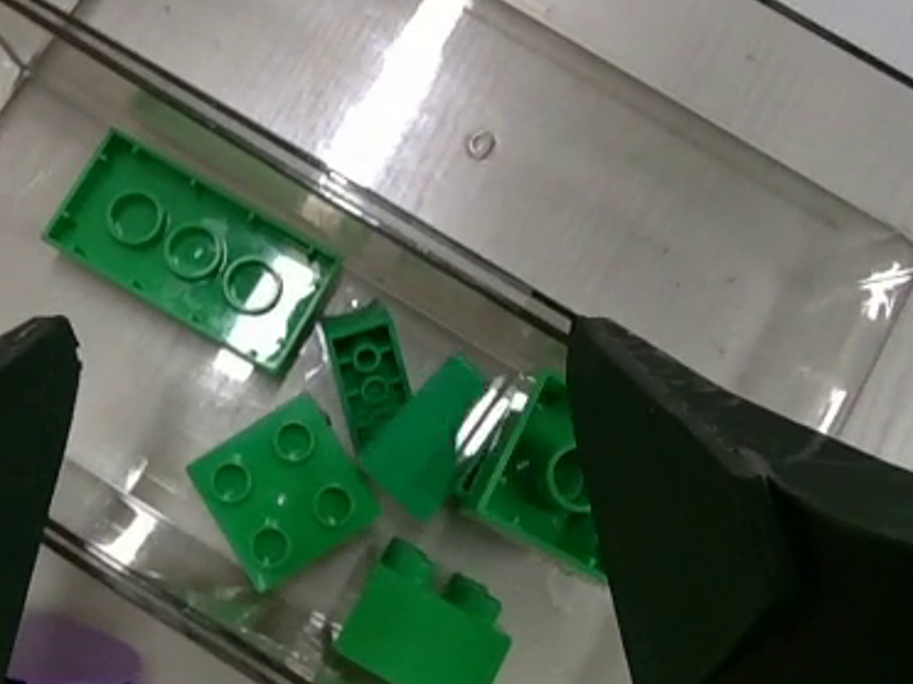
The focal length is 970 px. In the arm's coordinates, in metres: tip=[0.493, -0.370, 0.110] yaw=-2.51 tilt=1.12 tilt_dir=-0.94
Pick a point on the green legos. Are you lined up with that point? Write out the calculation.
Green legos: at (299, 478)
Going straight down, the gripper lands at: (323, 381)
Offset right in the image: about -0.005 m
Offset up in the image: about -0.022 m
Image right, in the arm's axes = (cos(yaw), sin(yaw)) = (cos(-2.51), sin(-2.51)) = (-0.807, -0.590)
Image up, in the arm's axes = (-sin(yaw), cos(yaw)) = (0.590, -0.807)
Move = offset right * image right + offset up * image up = -0.005 * (-0.807, -0.590) + (-0.022) * (0.590, -0.807) = (-0.009, 0.021) m
New position = tip + move = (0.493, -0.370) + (-0.009, 0.021) = (0.484, -0.349) m
Length of the move = sqrt((-0.009)^2 + 0.021^2) = 0.023 m
Lined up (within 0.02 m)? 0.023 >= 0.02, so no
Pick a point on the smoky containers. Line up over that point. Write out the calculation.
Smoky containers: at (665, 195)
Going straight down, the gripper lands at: (323, 381)
Offset right in the image: about 0.086 m
Offset up in the image: about 0.047 m
Image right, in the arm's axes = (cos(yaw), sin(yaw)) = (cos(-2.51), sin(-2.51)) = (-0.807, -0.590)
Image up, in the arm's axes = (-sin(yaw), cos(yaw)) = (0.590, -0.807)
Move = offset right * image right + offset up * image up = 0.086 * (-0.807, -0.590) + 0.047 * (0.590, -0.807) = (-0.042, -0.089) m
New position = tip + move = (0.493, -0.370) + (-0.042, -0.089) = (0.451, -0.459) m
Length of the move = sqrt((-0.042)^2 + (-0.089)^2) = 0.098 m
Lined up already (within 0.02 m)? 0.098 >= 0.02, so no
